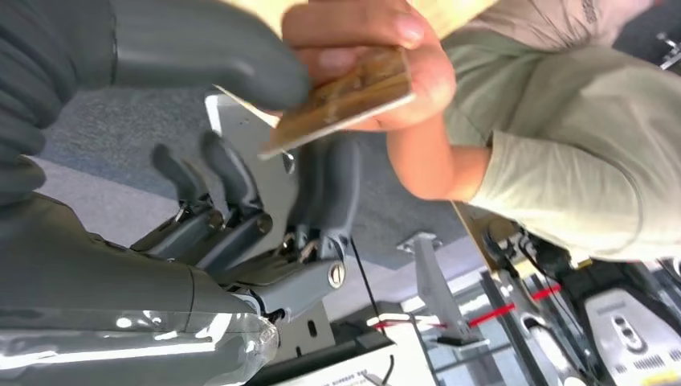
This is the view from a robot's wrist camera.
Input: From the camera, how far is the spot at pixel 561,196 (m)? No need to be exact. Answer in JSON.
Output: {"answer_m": 0.37}
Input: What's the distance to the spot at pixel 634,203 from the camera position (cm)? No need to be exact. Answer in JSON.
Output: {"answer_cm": 37}
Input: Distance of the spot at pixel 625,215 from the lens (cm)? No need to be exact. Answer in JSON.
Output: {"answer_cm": 37}
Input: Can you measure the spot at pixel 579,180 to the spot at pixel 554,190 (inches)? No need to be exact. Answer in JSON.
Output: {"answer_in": 1}
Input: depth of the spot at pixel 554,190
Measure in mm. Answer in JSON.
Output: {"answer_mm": 366}
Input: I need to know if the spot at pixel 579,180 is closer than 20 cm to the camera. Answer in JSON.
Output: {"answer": false}
